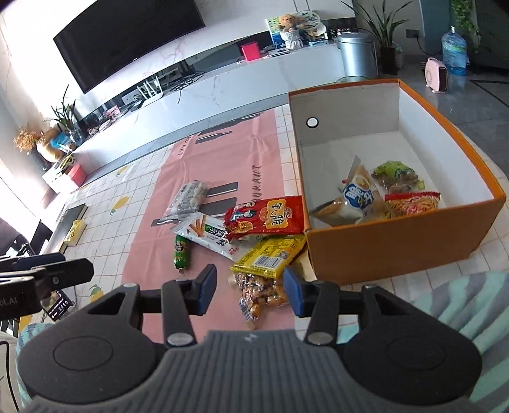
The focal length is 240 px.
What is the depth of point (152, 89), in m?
1.647
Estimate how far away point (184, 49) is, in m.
1.478
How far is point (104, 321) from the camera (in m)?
0.057
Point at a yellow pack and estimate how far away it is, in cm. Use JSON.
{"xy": [270, 257], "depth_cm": 26.5}
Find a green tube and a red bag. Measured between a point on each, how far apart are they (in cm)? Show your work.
Green tube: pixel (182, 252), depth ≈ 33.8 cm
Red bag: pixel (269, 218), depth ≈ 31.2 cm
Difference in the image plane ≈ 13.5 cm
Depth difference = 33.8 − 31.2 = 2.6 cm
Total distance = √(difference in the image plane² + depth difference²) = √(13.5² + 2.6²) = 13.7 cm
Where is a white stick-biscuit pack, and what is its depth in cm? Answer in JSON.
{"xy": [209, 233], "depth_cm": 34.2}
